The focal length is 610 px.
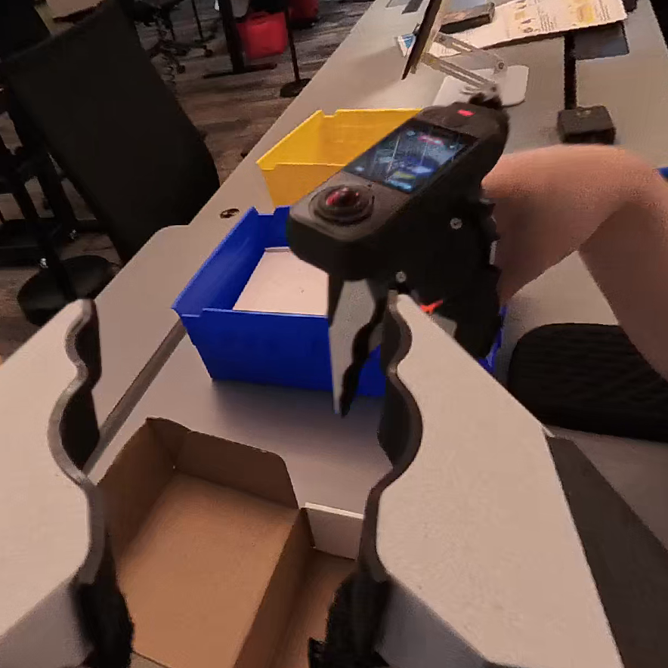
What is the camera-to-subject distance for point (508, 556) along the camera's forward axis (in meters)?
0.076

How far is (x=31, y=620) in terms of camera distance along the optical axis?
0.200 ft

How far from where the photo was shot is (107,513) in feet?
1.252

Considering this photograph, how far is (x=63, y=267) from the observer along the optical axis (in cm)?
228.9

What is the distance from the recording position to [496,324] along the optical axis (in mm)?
331

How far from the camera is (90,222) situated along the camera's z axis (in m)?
2.744

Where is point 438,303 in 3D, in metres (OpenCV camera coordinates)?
(0.051, -0.015, 0.329)

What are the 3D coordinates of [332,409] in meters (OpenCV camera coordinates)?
(-0.007, 0.073, 0.587)

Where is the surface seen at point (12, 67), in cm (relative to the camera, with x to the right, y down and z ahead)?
(-51.2, -42.0, 90.7)

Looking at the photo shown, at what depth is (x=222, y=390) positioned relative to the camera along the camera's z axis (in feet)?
2.054

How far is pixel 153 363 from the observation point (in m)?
0.683

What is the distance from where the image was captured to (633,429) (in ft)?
1.699
